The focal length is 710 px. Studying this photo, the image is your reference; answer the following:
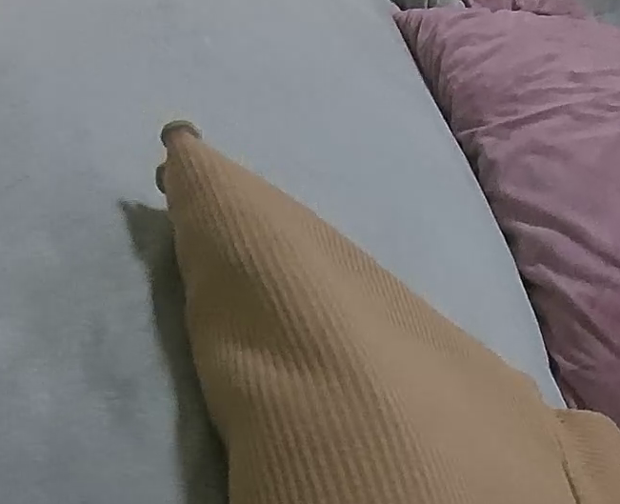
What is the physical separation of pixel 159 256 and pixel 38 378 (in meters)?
0.062

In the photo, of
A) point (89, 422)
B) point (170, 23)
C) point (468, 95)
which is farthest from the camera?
point (468, 95)

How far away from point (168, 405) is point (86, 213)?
52 millimetres

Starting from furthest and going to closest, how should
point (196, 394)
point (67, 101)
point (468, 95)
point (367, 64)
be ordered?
point (468, 95) → point (367, 64) → point (67, 101) → point (196, 394)

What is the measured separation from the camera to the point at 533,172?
23.40 inches

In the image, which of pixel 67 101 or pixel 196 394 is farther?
pixel 67 101

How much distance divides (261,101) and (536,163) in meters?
0.358

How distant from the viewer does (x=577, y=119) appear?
61.8 centimetres

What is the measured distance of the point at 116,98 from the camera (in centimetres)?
21.4

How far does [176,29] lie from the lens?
281mm

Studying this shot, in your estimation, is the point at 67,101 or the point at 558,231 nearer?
the point at 67,101

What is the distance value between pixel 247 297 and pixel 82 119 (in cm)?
8.2

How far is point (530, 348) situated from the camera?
18.75 inches

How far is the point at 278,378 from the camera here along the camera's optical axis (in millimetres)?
135

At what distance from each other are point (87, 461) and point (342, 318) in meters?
0.058

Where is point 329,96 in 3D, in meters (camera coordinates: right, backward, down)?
(0.009, -0.410, -0.091)

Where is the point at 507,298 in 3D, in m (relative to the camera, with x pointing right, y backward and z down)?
(0.139, -0.495, 0.031)

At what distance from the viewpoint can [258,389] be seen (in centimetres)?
13.5

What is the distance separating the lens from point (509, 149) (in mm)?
622

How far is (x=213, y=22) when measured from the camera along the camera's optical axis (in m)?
0.321

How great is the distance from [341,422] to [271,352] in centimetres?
2.3

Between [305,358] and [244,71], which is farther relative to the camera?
[244,71]

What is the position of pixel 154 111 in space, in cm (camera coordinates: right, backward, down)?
(-5.1, -23.0, -4.8)
